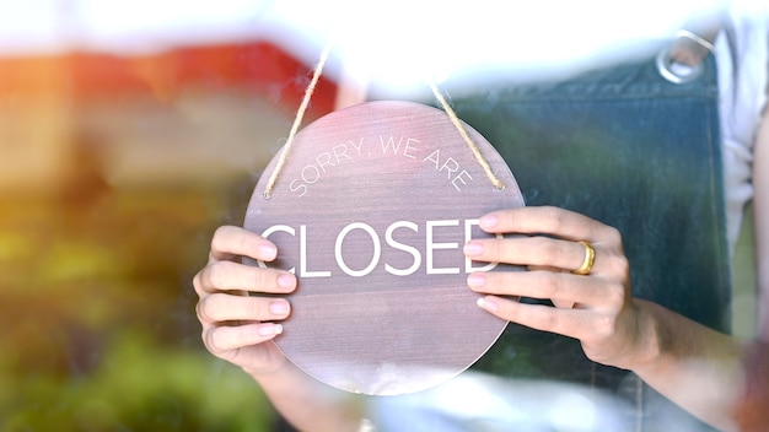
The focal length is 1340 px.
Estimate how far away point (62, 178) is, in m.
1.15
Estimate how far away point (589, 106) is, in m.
1.07
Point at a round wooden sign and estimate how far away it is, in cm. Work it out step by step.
Pixel: (382, 246)
Opposite edges: (382, 103), (385, 393)
Size in pixels = √((385 - 382)² + (393 - 103)²) = 290 px
Physical size ≈ 20.2 cm
Distance = focal length × physical size / size in pixels = 1340 × 20.2 / 290 = 93.3 cm
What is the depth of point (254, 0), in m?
1.11
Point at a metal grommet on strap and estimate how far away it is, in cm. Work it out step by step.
Pixel: (676, 69)
Opposite edges: (657, 60), (697, 77)
Size in pixels = √((697 - 657)² + (77 - 60)²) = 43 px
Physical size ≈ 3.4 cm
Distance = focal length × physical size / size in pixels = 1340 × 3.4 / 43 = 106.0 cm
